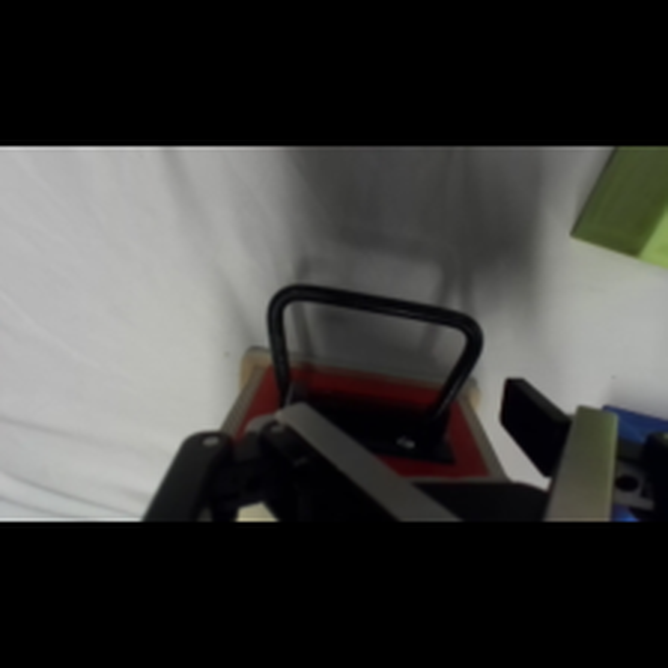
Q: From where this photo was taken, how far away is the surface at [263, 332]? Report lengths in centimeters.
A: 22.8cm
Q: The surface at [55, 386] from the surface at [263, 332], distance? Report lengths in centimeters.
A: 16.0cm
Q: Can you tell how far the surface at [496, 275] is from the camera? Report lengths in centimeters.
A: 20.5cm
Q: Tell me the distance from the camera to the surface at [186, 275]. Report lengths in centimeters.
A: 21.7cm
